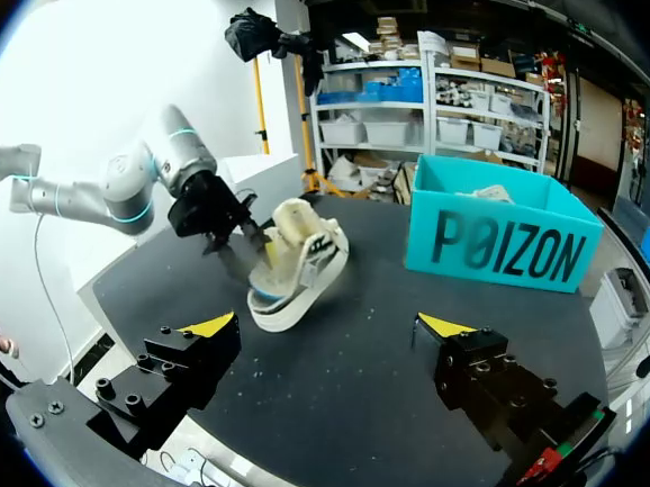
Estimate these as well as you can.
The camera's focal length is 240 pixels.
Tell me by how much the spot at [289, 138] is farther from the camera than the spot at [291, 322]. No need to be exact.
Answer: 189 cm.
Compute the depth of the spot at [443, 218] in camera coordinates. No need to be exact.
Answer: 34 cm.
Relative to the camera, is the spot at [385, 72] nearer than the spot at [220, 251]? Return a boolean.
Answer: False
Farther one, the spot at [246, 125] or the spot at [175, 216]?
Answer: The spot at [246, 125].
